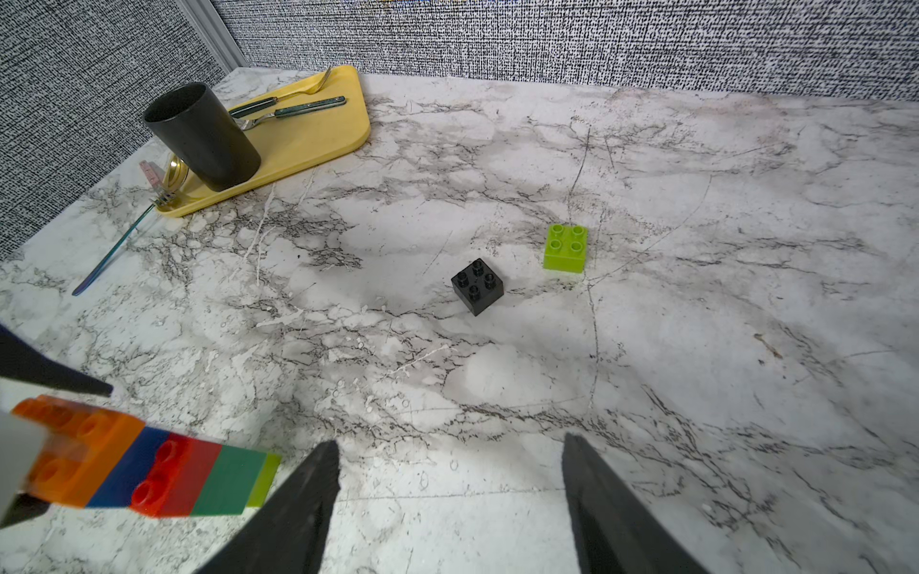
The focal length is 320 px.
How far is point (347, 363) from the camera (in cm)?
27.4
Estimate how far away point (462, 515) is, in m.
0.204
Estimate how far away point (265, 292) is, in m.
0.334
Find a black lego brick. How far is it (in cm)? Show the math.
Pixel: (476, 281)
Edges: (464, 268), (491, 303)
Apparent size = √((491 − 464)² + (303 − 268)²) = 44 px
Physical size ≈ 3.6 cm
Depth = focal length × physical size ÷ apparent size = 320 × 3.6 ÷ 44 = 26.2 cm
